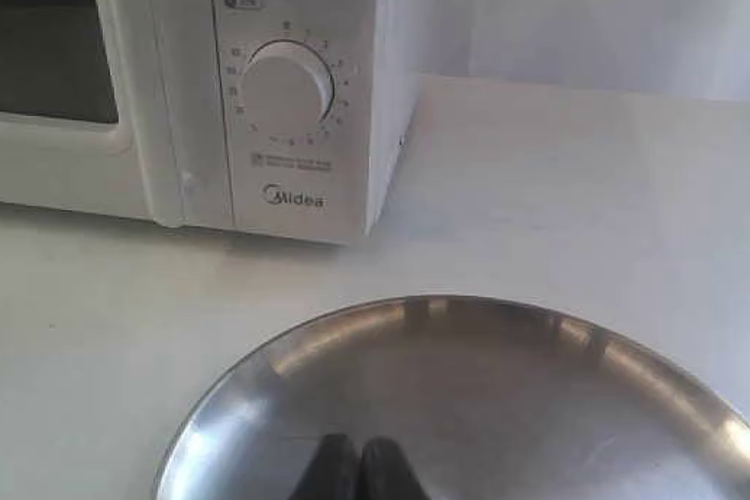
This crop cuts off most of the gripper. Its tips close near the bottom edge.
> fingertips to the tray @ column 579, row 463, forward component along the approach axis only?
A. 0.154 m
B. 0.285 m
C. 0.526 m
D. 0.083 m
A. 0.154 m
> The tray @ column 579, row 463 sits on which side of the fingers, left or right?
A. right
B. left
A. right
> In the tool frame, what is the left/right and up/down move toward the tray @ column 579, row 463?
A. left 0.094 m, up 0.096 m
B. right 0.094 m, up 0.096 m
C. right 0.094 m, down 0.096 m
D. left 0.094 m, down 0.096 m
C. right 0.094 m, down 0.096 m
